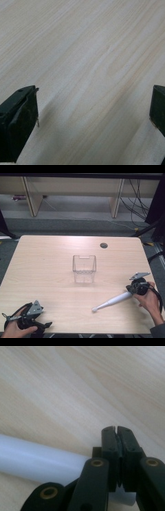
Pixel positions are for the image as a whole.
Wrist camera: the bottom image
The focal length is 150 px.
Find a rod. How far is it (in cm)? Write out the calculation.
Position in the image: (14, 454)
Edge pixels: (14, 474), (23, 440)
Size in pixels = sqrt((23 - 14)^2 + (474 - 440)^2) = 35 px
Physical size: about 2.5 cm
Depth = focal length * physical size / size in pixels = 150 * 2.5 / 35 = 10.7 cm
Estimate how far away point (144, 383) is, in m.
0.153
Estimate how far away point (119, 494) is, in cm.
8.7
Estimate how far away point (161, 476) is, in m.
0.061
